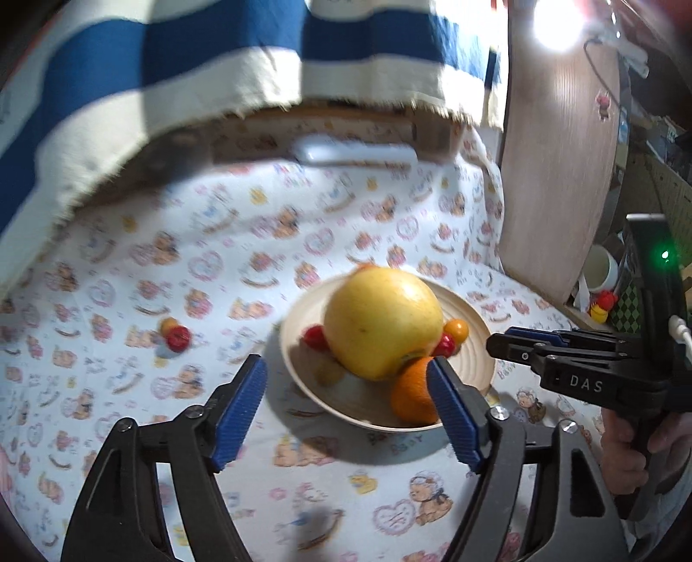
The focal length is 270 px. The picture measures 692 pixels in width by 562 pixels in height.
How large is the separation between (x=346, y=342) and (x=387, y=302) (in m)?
0.038

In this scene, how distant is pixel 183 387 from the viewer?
0.190 m

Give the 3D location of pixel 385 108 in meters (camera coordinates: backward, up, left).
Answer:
(-0.410, 0.335, -0.076)

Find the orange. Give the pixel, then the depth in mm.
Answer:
[410, 395], 154 mm

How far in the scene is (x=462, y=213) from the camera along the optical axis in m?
0.372

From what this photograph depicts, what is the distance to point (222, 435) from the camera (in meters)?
0.062

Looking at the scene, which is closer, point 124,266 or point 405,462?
point 405,462

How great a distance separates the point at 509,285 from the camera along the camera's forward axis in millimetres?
377

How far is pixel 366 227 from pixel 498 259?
271 mm

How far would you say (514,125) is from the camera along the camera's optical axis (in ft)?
1.021

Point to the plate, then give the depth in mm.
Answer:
(475, 367), 214 mm

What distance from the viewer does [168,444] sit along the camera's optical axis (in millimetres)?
52

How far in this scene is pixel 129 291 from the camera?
8.40 inches

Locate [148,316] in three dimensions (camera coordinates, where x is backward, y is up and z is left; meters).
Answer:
(-0.233, -0.031, 0.215)

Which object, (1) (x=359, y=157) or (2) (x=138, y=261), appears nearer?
(2) (x=138, y=261)

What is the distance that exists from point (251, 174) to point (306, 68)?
13.9cm

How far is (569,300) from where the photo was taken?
319 millimetres

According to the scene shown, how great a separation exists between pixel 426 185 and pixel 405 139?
0.361ft

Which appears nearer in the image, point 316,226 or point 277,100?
point 277,100
